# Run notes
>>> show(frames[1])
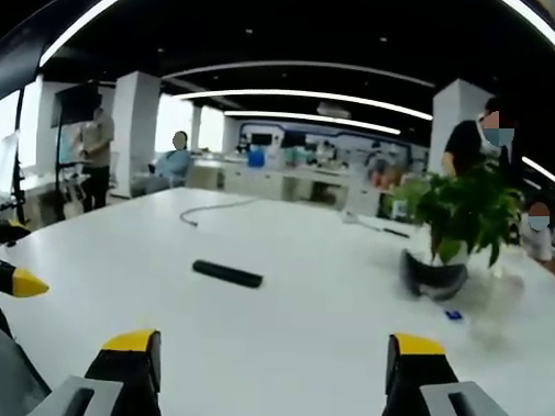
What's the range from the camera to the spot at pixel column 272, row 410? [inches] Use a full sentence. The depth of the spot at pixel column 272, row 410 is 7.0 inches.
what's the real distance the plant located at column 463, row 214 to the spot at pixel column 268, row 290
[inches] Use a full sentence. Measured in 3D, the distance from the plant located at column 463, row 214 to the spot at pixel column 268, row 290 is 16.9 inches.
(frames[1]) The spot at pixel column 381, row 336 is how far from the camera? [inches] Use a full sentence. The range from the camera to the spot at pixel column 381, row 336 is 12.0 inches.
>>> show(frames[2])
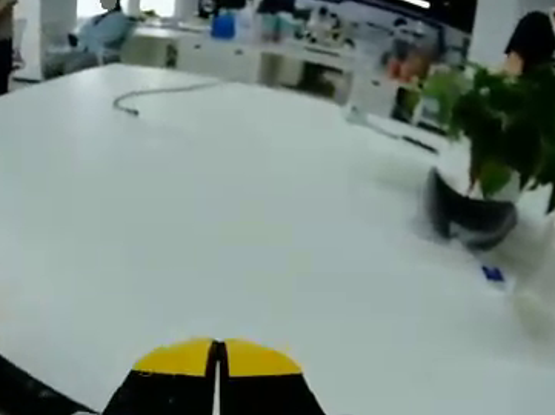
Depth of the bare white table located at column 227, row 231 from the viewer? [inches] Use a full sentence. Judging by eye, the bare white table located at column 227, row 231 is 15.1 inches from the camera.
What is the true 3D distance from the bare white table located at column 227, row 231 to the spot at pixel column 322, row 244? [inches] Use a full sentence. A straight line from the bare white table located at column 227, row 231 to the spot at pixel column 322, row 244 would be 4.6 inches long.
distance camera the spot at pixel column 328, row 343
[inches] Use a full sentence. Measured from the camera, the spot at pixel column 328, row 343 is 10.9 inches away.
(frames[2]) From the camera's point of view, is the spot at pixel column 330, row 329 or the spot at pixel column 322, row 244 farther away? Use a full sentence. Of the spot at pixel column 322, row 244 and the spot at pixel column 330, row 329, the more distant from the viewpoint is the spot at pixel column 322, row 244.
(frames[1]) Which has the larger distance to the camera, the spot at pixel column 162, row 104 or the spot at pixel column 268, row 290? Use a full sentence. Of the spot at pixel column 162, row 104 and the spot at pixel column 268, row 290, the one with the larger depth is the spot at pixel column 162, row 104.
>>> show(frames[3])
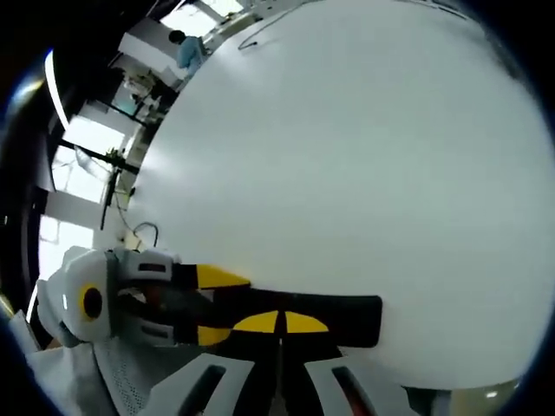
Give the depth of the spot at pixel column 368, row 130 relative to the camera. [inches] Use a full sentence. The spot at pixel column 368, row 130 is at a depth of 5.4 inches.
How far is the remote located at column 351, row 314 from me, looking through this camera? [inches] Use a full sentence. The z-distance from the camera to the remote located at column 351, row 314 is 4.1 inches.
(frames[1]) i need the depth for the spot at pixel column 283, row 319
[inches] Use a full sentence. The spot at pixel column 283, row 319 sits 13.4 inches from the camera.
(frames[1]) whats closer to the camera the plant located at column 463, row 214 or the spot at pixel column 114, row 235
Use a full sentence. For the plant located at column 463, row 214 versus the spot at pixel column 114, row 235, closer to the camera is the plant located at column 463, row 214.
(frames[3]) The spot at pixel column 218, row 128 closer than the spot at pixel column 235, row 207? Nope
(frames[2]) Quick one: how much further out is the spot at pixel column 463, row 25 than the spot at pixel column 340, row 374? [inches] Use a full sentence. The camera's distance to the spot at pixel column 463, row 25 is greater than its distance to the spot at pixel column 340, row 374 by 137.9 inches.
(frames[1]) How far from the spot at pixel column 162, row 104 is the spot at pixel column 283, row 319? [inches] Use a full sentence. The segment joining the spot at pixel column 283, row 319 and the spot at pixel column 162, row 104 has a length of 203.5 inches.
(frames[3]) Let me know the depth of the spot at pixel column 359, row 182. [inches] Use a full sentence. From where the picture was taken, the spot at pixel column 359, row 182 is about 5.3 inches away.
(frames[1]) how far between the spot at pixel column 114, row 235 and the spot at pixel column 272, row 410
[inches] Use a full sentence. The actual distance between the spot at pixel column 114, row 235 and the spot at pixel column 272, row 410 is close to 24.3 inches.
